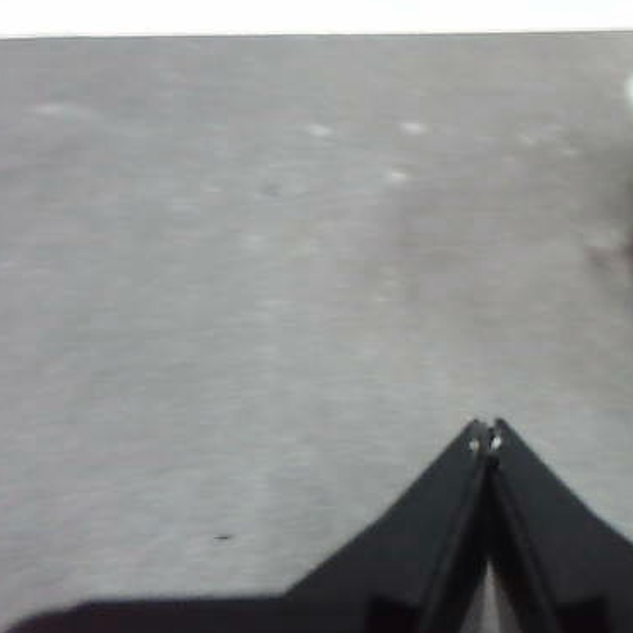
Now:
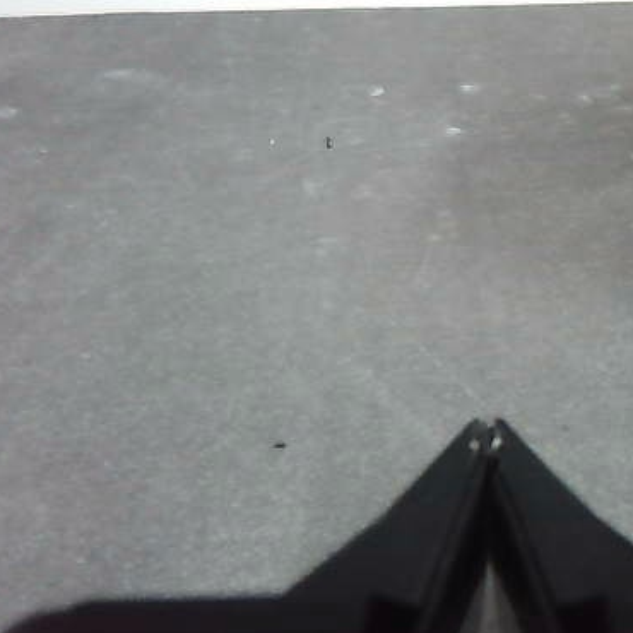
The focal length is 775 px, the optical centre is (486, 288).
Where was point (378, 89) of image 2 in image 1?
[323, 129]
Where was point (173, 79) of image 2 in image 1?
[109, 115]
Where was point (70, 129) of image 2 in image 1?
[1, 174]
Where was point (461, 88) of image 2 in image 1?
[406, 127]
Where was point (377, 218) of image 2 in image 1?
[321, 277]
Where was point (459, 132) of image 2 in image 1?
[404, 178]
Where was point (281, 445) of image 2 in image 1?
[224, 539]
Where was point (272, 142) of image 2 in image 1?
[214, 190]
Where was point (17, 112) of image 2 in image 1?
out of view
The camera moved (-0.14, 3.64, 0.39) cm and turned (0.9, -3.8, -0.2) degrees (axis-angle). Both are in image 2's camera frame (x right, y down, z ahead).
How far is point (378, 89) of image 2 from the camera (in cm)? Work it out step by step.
In image 1: (323, 129)
Lens distortion: small
Corrected for the turn = (323, 129) rotated by (-0.9, 3.8, 0.2) degrees = (377, 143)
Disparity in y = 143 - 89 = 54 px
Pixels from centre = 143 - 288 = -145 px
Depth = (focal length * move down - pixels from centre * move ahead) / disparity = (775 * 3.64 - (-145) * 0.39) / 54 = (2821 - (-56.55)) / 54 = 2877.55 / 54 = 53.3 cm
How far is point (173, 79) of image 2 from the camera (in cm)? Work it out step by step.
In image 1: (109, 115)
Lens distortion: small
Corrected for the turn = (109, 115) rotated by (-0.9, 3.8, 0.2) degrees = (172, 131)
Disparity in y = 131 - 79 = 52 px
Pixels from centre = 131 - 288 = -157 px
Depth = (focal length * move down - pixels from centre * move ahead) / disparity = (775 * 3.64 - (-157) * 0.39) / 52 = (2821 - (-61.23)) / 52 = 2882.23 / 52 = 55.4 cm
